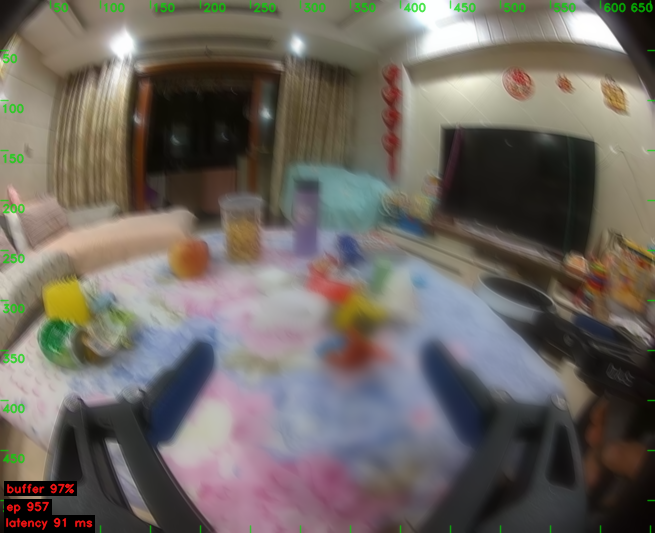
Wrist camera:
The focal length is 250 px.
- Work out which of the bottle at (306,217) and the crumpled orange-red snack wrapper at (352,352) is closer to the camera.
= crumpled orange-red snack wrapper
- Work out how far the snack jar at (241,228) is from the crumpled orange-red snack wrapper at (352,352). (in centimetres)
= 40.0
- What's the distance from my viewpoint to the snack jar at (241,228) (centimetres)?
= 54.5
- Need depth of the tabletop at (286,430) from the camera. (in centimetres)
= 18.4
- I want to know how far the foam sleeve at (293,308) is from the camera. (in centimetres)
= 31.4
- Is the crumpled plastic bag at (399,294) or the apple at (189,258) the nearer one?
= crumpled plastic bag
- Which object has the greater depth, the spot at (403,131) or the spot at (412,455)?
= spot at (403,131)
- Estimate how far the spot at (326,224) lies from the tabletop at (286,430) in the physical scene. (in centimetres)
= 193.0
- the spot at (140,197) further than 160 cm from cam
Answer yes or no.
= yes
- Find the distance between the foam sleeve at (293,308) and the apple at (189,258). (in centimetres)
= 26.3
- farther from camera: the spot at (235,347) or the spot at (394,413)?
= spot at (235,347)
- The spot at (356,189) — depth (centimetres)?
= 220.6
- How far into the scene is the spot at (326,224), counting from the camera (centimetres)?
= 204.2
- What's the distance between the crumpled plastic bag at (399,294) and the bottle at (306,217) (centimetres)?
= 33.3
